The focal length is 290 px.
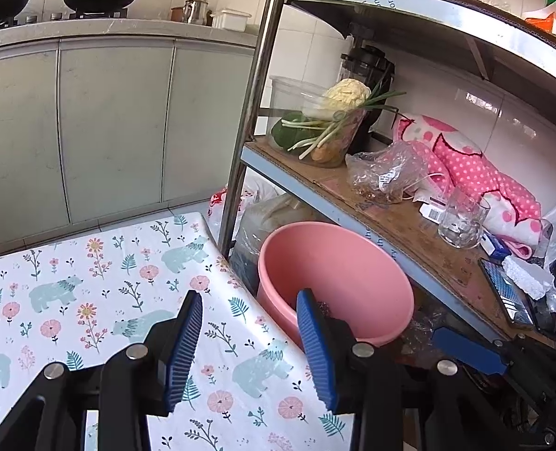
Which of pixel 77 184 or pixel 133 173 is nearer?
pixel 77 184

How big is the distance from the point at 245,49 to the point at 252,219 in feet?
2.434

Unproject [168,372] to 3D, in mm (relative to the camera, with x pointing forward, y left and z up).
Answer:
(69, 30, -41)

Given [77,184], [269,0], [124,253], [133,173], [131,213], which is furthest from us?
[131,213]

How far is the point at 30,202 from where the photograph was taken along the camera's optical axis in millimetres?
698

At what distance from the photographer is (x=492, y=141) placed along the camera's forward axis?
1.874ft

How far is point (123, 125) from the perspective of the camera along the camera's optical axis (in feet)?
2.707

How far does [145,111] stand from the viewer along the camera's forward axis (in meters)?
0.858

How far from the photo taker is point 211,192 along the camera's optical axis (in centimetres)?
131.4

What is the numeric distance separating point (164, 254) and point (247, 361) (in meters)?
0.166

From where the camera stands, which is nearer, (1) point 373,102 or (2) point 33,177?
(1) point 373,102

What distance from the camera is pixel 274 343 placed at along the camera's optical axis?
0.868 feet

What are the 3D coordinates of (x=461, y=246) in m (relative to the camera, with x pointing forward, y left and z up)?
(0.435, -0.324, -0.037)

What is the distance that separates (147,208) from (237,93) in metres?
0.602

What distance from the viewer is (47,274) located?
24.3 cm

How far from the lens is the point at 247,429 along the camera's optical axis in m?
0.193

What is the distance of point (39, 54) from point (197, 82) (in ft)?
1.899

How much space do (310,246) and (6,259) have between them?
0.441m

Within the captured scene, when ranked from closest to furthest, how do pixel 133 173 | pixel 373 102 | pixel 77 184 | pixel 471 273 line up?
pixel 471 273 → pixel 373 102 → pixel 77 184 → pixel 133 173

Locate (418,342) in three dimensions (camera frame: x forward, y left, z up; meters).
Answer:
(0.563, -0.323, -0.262)

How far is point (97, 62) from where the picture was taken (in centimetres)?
63.9

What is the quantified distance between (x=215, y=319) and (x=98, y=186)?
0.864 metres

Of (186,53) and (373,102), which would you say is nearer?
(373,102)
